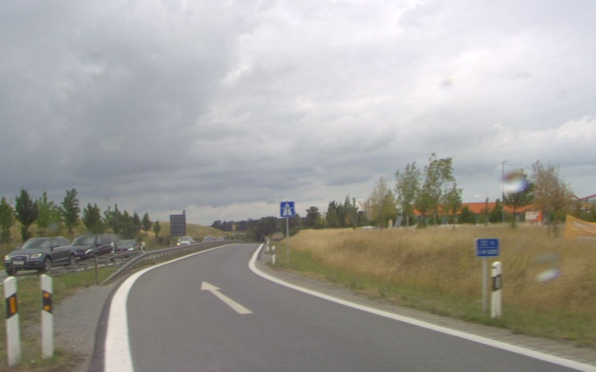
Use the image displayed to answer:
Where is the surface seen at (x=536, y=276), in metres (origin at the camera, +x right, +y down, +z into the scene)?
(6.33, 2.38, 14.44)

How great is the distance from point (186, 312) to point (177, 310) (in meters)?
0.43

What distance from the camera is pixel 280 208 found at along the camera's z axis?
95.0 ft

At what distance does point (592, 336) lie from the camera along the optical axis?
294 inches

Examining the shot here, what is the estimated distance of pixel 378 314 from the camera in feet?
31.8

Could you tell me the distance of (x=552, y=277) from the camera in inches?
497

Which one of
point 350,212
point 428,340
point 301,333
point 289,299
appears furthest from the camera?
point 350,212

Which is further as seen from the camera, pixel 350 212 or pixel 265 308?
pixel 350 212

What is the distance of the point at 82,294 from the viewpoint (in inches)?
510

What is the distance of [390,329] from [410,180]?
3862 cm

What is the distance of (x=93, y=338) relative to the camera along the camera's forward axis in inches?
282

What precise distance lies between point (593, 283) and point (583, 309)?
1.59 metres

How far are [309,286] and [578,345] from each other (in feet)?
27.8

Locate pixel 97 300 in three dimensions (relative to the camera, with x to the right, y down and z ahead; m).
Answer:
(-4.70, 2.57, 11.42)

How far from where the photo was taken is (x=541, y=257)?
17.7 metres

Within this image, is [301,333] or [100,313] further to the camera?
[100,313]

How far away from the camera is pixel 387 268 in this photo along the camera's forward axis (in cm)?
2062

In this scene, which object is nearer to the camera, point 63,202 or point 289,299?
point 289,299

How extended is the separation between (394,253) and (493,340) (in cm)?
1656

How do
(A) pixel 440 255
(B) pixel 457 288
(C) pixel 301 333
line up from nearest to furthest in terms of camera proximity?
(C) pixel 301 333
(B) pixel 457 288
(A) pixel 440 255

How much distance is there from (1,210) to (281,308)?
138 ft

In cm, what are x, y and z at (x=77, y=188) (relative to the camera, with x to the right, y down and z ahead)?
(-2710, 21, 6074)

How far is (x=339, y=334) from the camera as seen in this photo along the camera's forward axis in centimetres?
762
